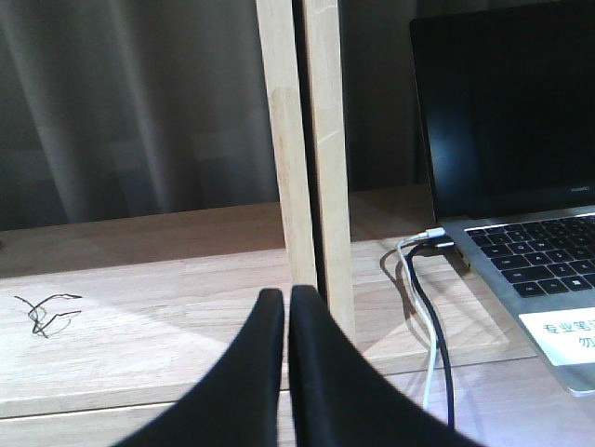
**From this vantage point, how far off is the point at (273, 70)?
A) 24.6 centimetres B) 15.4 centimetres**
A

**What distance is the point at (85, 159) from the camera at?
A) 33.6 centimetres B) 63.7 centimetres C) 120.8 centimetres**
B

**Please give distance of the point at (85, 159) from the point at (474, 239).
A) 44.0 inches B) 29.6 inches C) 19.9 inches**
C

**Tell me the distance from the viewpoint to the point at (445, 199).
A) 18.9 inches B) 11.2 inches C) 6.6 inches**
A

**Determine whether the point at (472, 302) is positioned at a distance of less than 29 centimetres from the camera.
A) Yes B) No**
B

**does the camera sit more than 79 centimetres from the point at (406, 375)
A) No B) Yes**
A

